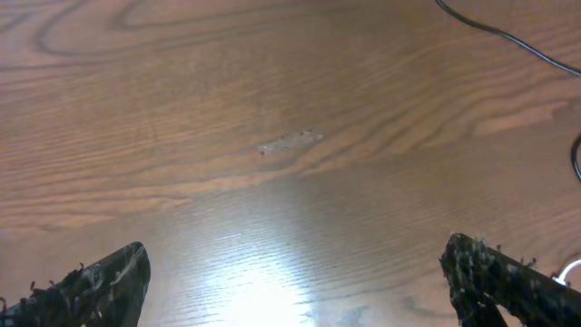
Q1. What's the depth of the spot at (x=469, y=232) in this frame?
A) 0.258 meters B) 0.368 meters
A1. B

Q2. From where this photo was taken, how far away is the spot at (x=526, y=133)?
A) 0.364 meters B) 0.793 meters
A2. A

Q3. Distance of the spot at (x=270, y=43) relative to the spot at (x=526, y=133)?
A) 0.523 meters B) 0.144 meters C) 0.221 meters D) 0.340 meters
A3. D

